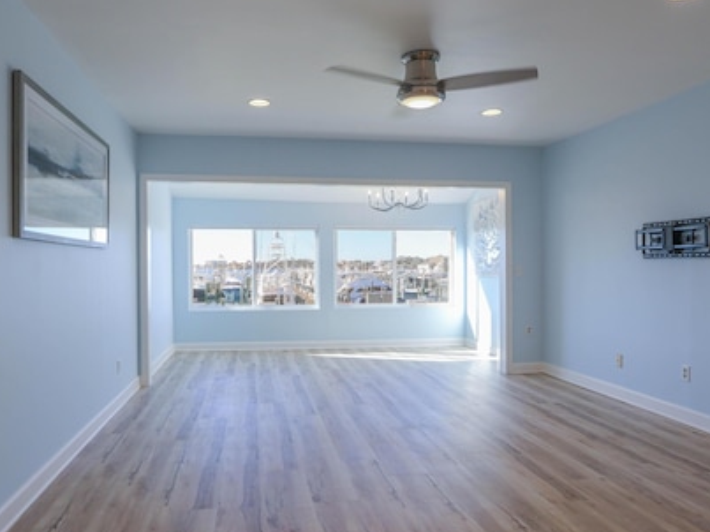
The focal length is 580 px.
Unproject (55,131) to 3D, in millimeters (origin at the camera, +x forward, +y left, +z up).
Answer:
(3342, 1679, 758)

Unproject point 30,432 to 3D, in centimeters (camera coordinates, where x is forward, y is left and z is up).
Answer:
(299, 163, -84)

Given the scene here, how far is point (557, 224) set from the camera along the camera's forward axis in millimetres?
6154

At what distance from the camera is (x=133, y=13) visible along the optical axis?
306cm

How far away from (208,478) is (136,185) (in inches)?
133

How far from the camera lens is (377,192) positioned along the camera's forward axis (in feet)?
28.6

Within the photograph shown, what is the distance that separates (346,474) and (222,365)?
4.33 m

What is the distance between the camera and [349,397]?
542 centimetres

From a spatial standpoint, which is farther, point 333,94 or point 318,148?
point 318,148

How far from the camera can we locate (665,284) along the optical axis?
14.8 ft

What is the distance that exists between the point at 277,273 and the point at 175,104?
452 centimetres

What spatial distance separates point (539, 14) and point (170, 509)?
124 inches

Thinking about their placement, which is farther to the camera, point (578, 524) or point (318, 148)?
point (318, 148)

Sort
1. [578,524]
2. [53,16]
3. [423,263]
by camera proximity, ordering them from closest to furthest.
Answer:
1. [578,524]
2. [53,16]
3. [423,263]

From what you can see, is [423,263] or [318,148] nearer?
[318,148]

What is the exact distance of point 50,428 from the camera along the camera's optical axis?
3283mm

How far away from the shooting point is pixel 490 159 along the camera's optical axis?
20.7ft

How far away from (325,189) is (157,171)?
3.00m

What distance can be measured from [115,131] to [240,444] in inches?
110

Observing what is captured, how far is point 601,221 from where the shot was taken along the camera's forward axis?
538 cm

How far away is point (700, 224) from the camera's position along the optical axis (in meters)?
4.11

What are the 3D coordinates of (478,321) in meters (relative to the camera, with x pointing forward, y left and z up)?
(8.61, -1.87, -0.84)

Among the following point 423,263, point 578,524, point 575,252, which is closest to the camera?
point 578,524
